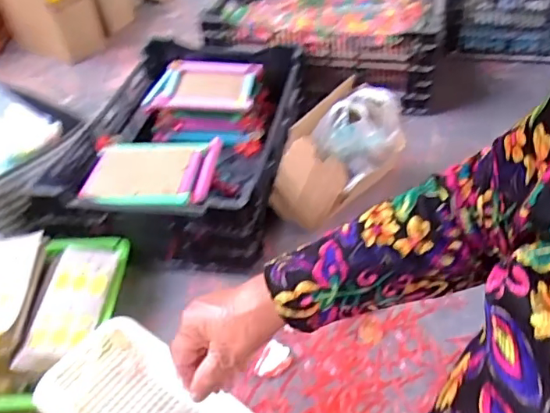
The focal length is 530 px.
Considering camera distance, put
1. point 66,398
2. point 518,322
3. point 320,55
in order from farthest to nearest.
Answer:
point 320,55, point 66,398, point 518,322

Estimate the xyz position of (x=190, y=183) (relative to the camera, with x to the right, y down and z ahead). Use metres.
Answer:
(-0.150, -0.041, 1.004)

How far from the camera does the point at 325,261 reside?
416 mm

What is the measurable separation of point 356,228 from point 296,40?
1.07m

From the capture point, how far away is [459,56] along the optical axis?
1607mm

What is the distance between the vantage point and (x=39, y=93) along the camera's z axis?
5.458 feet

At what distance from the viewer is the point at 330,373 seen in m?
0.87

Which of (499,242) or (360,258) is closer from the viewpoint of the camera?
(499,242)

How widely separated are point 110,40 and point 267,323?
68.16 inches

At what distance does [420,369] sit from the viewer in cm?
85.9

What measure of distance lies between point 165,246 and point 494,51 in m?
1.18

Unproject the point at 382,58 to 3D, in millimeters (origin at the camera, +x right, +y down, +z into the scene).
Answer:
(280, -378, 1341)

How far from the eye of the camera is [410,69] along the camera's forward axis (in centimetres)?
134.0

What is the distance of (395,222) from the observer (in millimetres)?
411

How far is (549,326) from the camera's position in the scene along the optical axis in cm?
20.3

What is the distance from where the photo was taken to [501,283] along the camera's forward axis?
22.5cm

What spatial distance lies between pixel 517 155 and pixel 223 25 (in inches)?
49.15

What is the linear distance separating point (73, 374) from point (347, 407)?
0.40 metres

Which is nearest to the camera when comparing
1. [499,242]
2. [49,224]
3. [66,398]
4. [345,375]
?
[499,242]

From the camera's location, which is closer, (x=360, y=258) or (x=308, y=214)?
(x=360, y=258)

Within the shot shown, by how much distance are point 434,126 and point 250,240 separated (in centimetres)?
67.8

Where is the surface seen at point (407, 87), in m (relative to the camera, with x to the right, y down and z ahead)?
(0.351, -0.311, 1.363)
